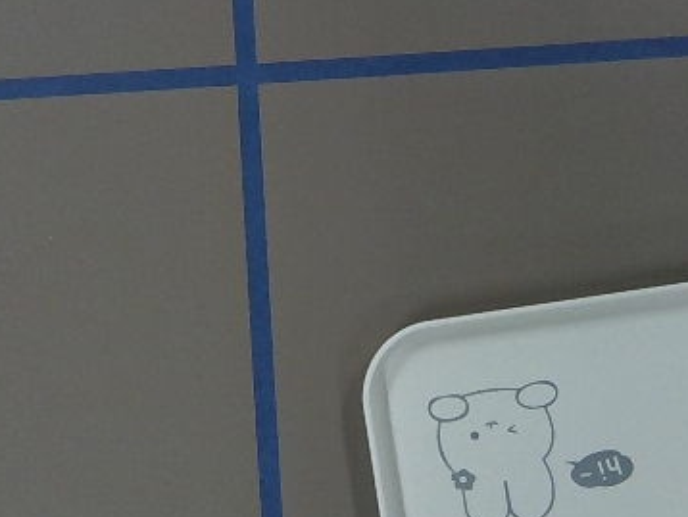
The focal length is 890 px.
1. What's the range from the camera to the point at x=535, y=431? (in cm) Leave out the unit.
41.1
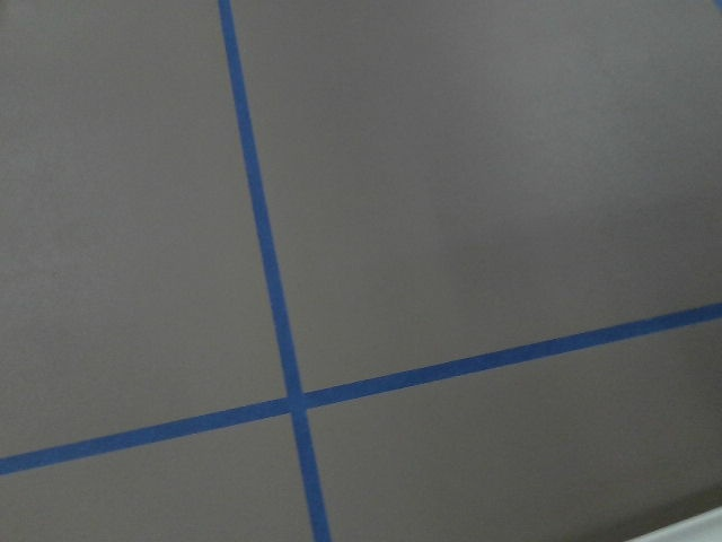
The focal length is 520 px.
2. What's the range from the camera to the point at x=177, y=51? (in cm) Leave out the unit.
41.0
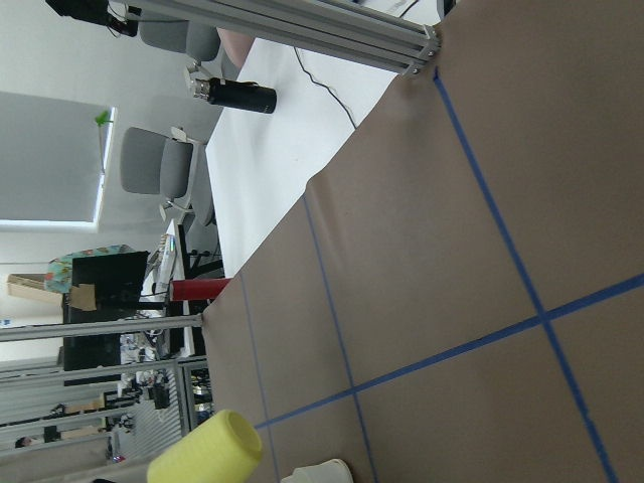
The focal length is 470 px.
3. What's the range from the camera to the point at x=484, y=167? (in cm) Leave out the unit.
58.9
